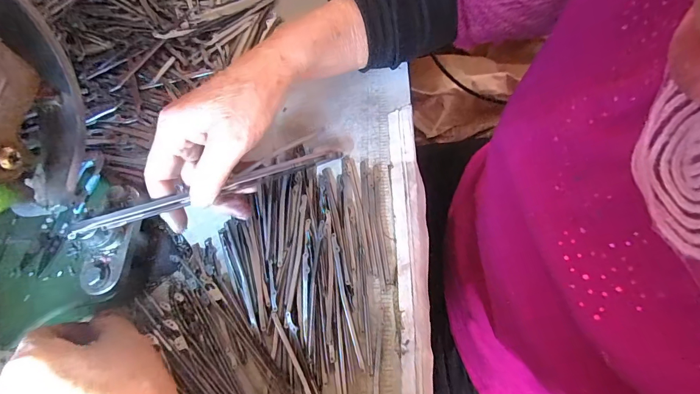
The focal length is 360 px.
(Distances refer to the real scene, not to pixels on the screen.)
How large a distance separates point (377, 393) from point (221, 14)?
14.80 inches

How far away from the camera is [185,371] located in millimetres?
244

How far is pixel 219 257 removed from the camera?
0.938ft

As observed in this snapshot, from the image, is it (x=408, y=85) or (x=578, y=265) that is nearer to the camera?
(x=578, y=265)

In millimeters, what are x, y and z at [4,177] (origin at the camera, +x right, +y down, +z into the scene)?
(-147, -8, 155)

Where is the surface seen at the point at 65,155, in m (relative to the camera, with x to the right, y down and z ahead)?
(-0.170, -0.025, 0.216)

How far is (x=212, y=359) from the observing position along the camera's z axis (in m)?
0.251

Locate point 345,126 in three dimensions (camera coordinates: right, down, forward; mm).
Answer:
(-4, -63, 326)

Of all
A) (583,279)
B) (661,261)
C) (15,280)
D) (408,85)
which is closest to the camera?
(661,261)

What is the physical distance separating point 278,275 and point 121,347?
10.2 cm

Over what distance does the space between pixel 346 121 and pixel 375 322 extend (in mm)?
173

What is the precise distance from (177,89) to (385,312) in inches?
10.90

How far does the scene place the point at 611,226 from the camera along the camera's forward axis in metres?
0.194

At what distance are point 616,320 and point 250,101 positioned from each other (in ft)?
0.765

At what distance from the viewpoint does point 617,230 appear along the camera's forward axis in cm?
19.2

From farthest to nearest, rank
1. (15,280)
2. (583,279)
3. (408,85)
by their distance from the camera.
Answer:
1. (408,85)
2. (15,280)
3. (583,279)

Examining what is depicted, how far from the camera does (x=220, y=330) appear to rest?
0.259 m

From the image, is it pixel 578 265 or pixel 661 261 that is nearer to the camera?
pixel 661 261

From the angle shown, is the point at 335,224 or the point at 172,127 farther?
the point at 335,224

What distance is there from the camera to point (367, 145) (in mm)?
318

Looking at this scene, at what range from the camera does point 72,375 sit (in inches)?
6.93

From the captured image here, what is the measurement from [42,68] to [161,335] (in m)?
0.180

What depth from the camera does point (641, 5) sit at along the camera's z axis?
19.4 cm
